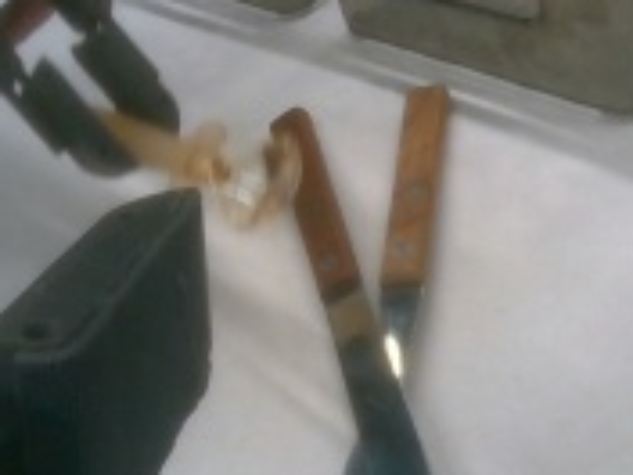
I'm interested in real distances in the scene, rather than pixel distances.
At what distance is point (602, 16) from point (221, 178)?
0.128 m

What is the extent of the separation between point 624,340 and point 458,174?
0.087m

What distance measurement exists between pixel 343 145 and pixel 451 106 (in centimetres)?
4.4

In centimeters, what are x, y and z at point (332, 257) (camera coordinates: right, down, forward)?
(0.6, 0.6, 23.9)

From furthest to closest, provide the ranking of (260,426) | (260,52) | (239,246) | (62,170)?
(260,52) > (62,170) > (239,246) > (260,426)

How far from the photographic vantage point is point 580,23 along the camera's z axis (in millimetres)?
241

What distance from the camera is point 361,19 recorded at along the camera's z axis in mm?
334

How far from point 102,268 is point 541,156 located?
8.11 inches

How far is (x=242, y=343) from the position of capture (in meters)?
0.240

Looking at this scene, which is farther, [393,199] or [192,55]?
[192,55]

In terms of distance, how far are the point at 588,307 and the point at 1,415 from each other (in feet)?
0.571

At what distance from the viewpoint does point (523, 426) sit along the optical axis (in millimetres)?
193

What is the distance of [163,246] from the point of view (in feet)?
0.274

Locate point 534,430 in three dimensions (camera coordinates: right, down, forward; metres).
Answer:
(0.054, 0.047, 0.191)

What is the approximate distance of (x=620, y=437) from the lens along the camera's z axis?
0.183m

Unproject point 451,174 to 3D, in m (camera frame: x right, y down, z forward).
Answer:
(0.047, -0.022, 0.265)

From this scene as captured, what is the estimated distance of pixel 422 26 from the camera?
30.4 centimetres

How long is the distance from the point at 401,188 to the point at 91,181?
0.455ft

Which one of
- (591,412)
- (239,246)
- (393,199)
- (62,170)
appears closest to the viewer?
(591,412)

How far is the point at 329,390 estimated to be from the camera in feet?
0.718

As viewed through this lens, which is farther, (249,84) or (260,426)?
(249,84)

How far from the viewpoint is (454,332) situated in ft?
0.718
